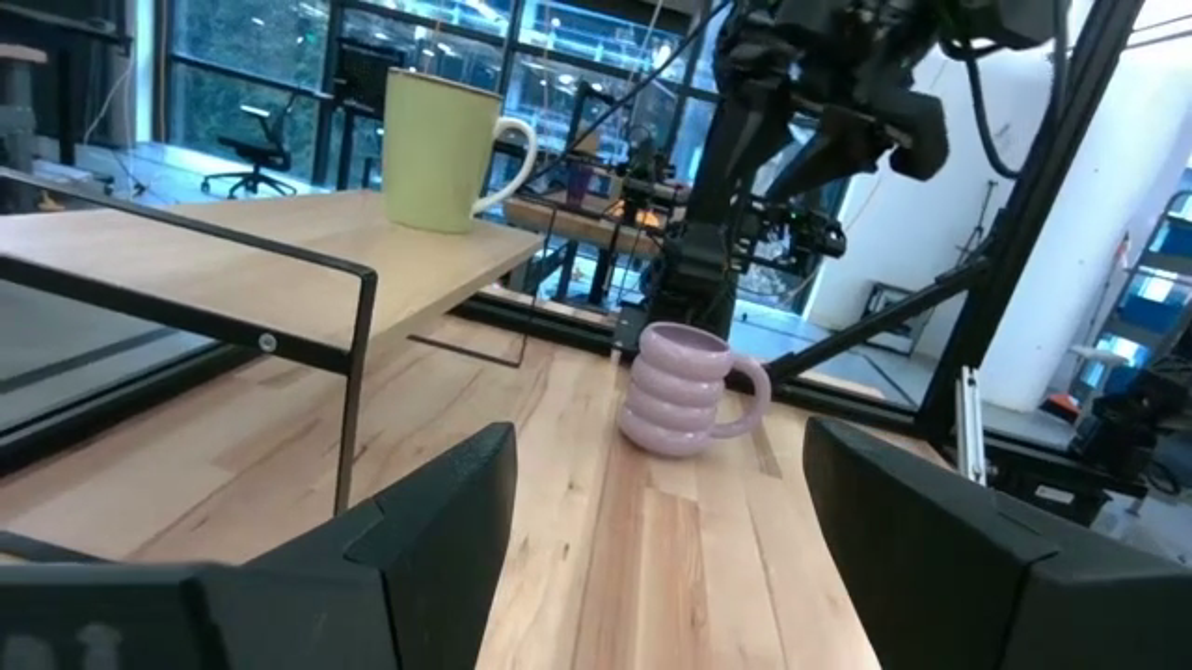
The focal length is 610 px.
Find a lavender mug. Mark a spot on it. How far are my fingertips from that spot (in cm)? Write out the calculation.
Where the fingertips would meet: pixel (658, 446), depth ≈ 11.0 cm
Lavender mug: pixel (684, 361), depth ≈ 51.7 cm
Ahead = object depth − fingertip depth = 51.7 − 11.0 = 40.7 cm
Right of the fingertips ≈ 6.0 cm
Down from the fingertips ≈ -0.2 cm
Straight-line distance = √(ahead² + right² + down²) = √(40.7² + 6.0² + (-0.2)²) = 41.1 cm
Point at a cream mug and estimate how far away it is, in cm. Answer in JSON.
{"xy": [444, 121], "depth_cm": 47.2}
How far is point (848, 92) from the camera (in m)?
0.413
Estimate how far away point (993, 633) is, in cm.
6.2
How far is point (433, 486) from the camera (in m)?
0.078
